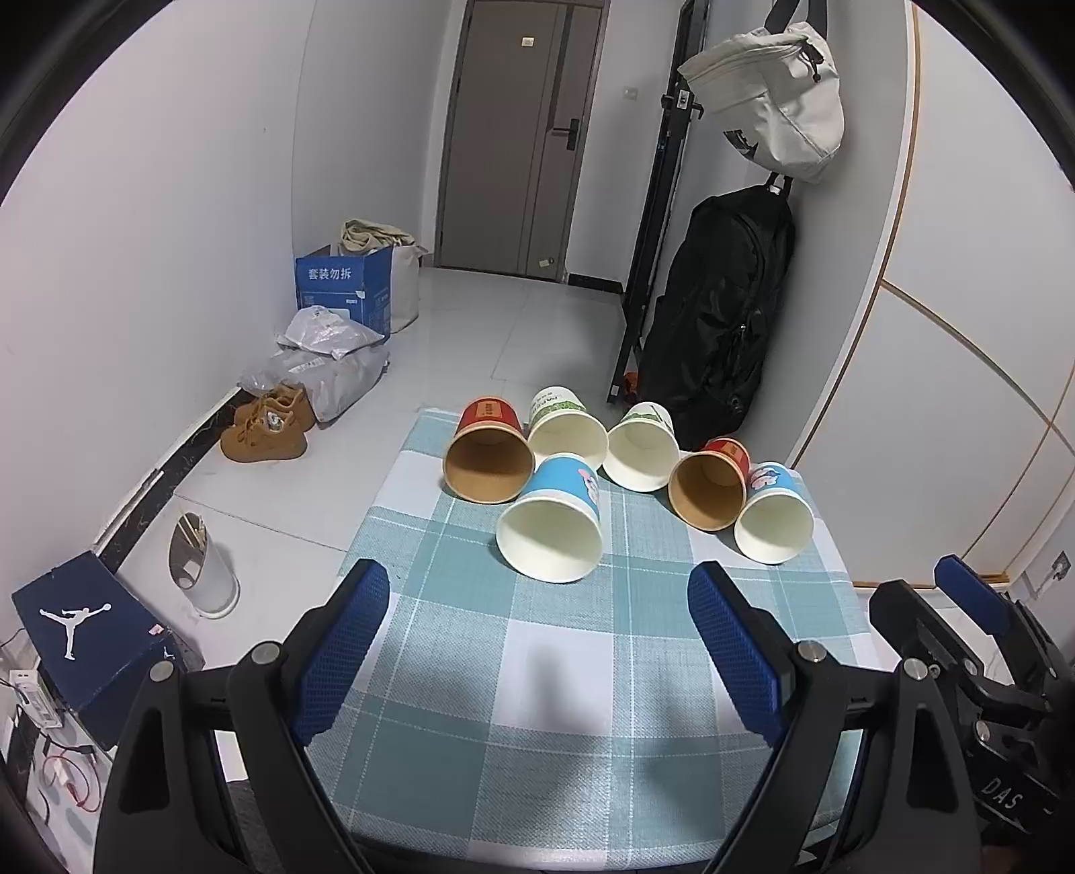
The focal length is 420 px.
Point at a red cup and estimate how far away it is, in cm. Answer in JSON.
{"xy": [488, 454], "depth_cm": 36.6}
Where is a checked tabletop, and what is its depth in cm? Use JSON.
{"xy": [538, 673], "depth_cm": 23.0}
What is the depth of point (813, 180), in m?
0.38
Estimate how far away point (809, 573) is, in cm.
31.4
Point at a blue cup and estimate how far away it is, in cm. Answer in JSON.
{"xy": [554, 524], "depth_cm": 27.6}
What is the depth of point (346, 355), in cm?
113.4
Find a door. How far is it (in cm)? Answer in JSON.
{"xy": [517, 135], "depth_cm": 195.3}
